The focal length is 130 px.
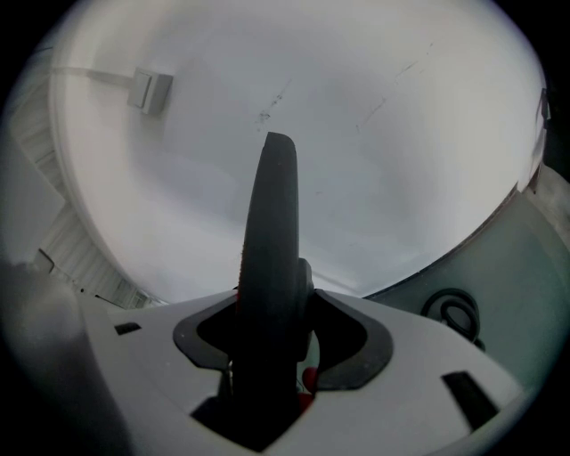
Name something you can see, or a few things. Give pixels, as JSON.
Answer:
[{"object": "coiled cable", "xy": [454, 314]}, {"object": "nozzle", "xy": [272, 232]}]

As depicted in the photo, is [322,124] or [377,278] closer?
[322,124]

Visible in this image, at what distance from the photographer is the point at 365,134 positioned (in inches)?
8.06

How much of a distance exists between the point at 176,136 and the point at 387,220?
1.917ft

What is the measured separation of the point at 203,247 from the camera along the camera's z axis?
18.79 inches

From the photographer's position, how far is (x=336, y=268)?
518mm

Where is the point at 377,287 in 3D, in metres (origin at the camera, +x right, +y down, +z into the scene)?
(0.538, 0.355, 0.666)

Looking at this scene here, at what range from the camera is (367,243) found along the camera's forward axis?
1.340 feet

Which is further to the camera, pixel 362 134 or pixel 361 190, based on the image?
pixel 361 190

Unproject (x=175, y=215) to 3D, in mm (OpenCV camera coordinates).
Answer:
(-370, -38, 377)

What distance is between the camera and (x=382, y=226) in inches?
13.99

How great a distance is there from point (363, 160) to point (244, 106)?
0.255 m

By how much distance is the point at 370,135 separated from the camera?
205 millimetres

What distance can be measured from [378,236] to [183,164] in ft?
1.936

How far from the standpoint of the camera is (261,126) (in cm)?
21.3

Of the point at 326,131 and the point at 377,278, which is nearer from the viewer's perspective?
the point at 326,131

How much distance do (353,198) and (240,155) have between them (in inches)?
10.81

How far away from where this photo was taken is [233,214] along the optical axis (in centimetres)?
35.9
